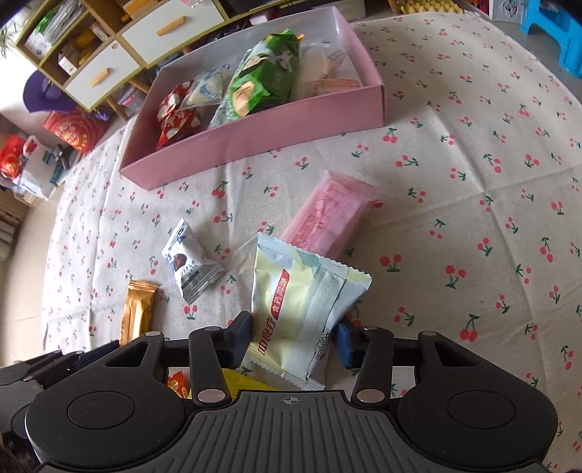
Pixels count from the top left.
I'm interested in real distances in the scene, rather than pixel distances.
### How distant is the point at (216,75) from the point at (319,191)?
21.1 centimeters

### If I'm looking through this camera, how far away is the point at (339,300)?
10.6 centimeters

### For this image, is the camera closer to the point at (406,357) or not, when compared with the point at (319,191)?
yep

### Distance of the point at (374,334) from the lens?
8.9 centimeters

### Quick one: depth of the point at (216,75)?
25.4 centimeters

